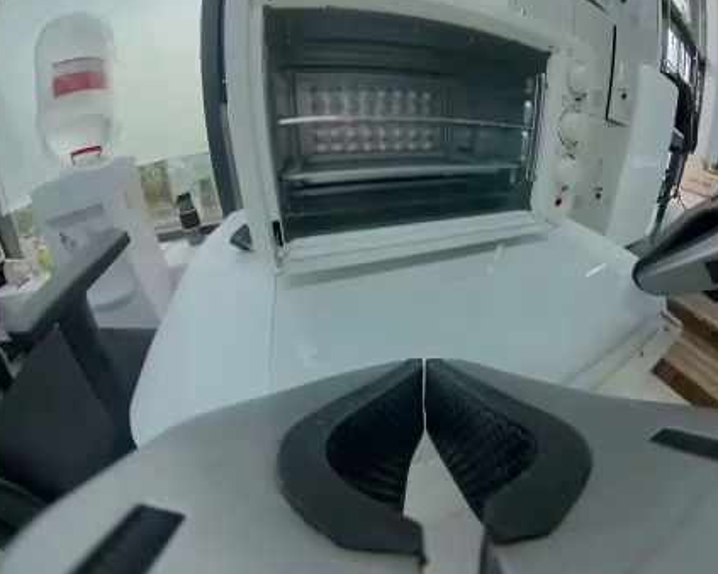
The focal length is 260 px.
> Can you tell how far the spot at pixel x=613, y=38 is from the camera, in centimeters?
36.7 cm
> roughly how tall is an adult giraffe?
an adult giraffe is usually about 4.3 to 5.5 metres tall.
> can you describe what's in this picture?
a gripper with black-edged jaws faces an open, empty white toaster oven on a white table, with a water dispenser and a black chair armrest off to the left.
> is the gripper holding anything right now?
no, the gripper's jaws are together at the tips and it doesn't seem to be holding anything.
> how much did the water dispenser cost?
i can't tell the price of the water dispenser from a photo.
